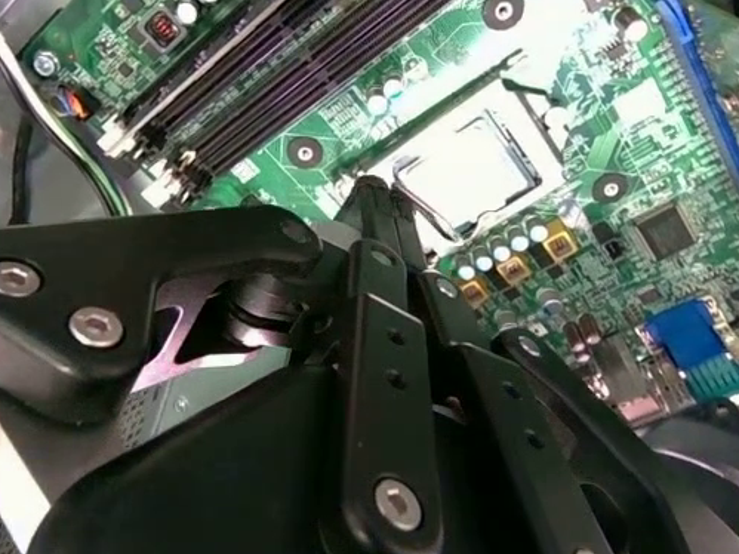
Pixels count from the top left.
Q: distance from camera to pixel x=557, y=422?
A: 10.9 cm
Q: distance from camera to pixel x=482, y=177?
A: 19.8 cm
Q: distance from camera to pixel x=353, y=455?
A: 6.8 cm
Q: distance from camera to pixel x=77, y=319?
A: 7.1 cm
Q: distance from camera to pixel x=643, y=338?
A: 25.2 cm
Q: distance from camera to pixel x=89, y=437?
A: 7.2 cm
